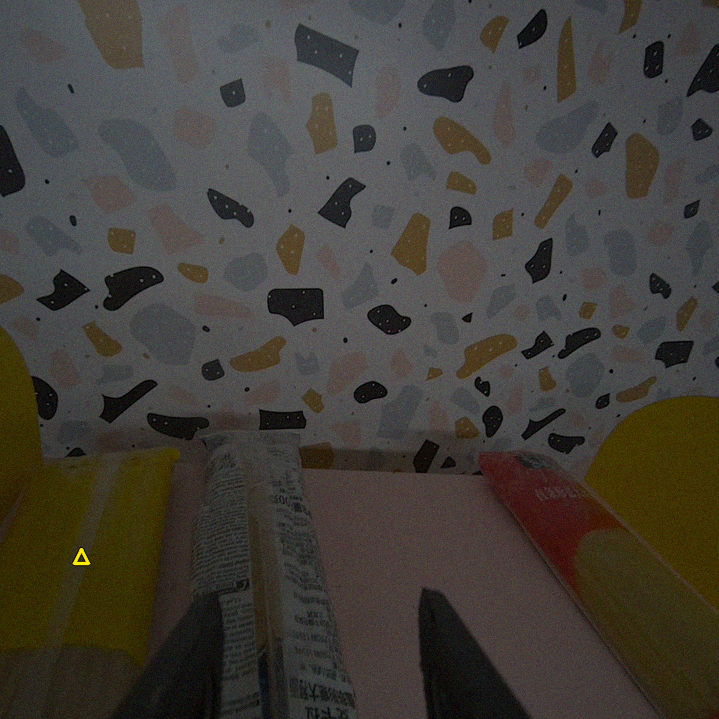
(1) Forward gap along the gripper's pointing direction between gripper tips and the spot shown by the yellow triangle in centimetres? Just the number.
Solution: 9.9
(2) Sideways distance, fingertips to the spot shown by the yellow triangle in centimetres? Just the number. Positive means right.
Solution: -12.4
